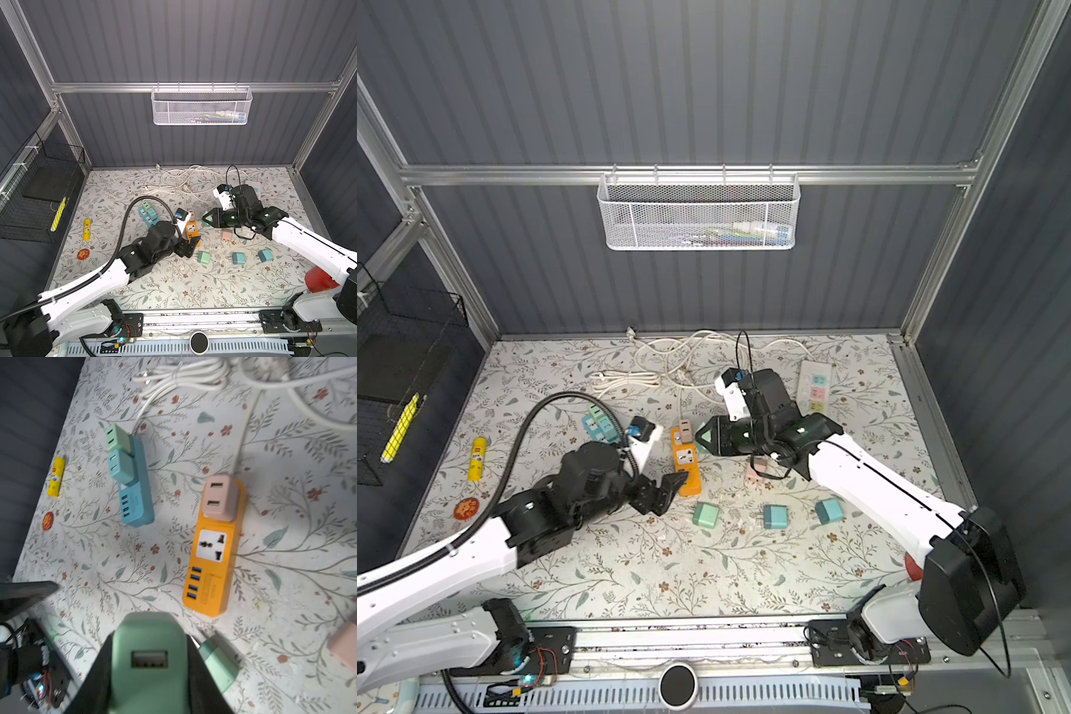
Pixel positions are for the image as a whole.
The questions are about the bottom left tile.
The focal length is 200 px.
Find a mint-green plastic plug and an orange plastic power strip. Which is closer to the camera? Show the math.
Mint-green plastic plug: pixel (149, 635), depth ≈ 6.7 cm
Orange plastic power strip: pixel (212, 573), depth ≈ 24.2 cm
Compare the depths: 6.7 < 24.2
Answer: mint-green plastic plug
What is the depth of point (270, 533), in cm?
24.0
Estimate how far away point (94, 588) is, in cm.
40.1
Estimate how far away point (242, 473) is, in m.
0.272
